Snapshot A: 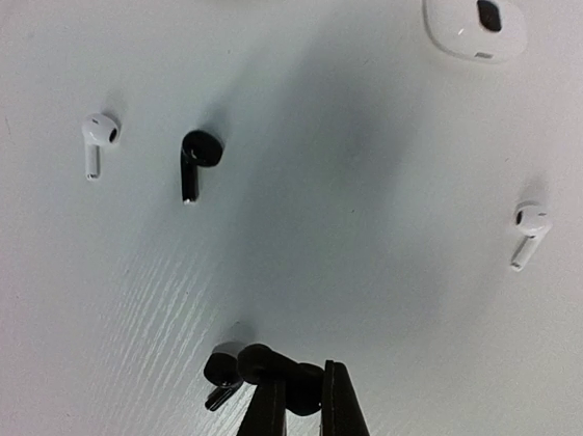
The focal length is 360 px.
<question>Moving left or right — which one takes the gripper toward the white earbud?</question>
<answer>right</answer>
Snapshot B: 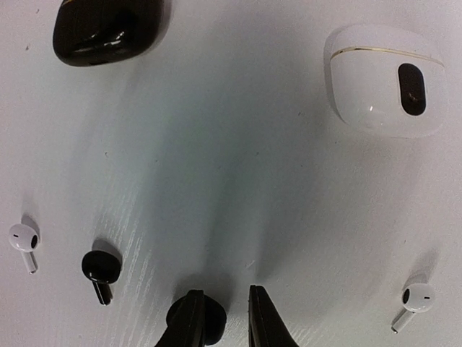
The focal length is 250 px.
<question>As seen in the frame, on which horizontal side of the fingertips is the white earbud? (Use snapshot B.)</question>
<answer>left</answer>
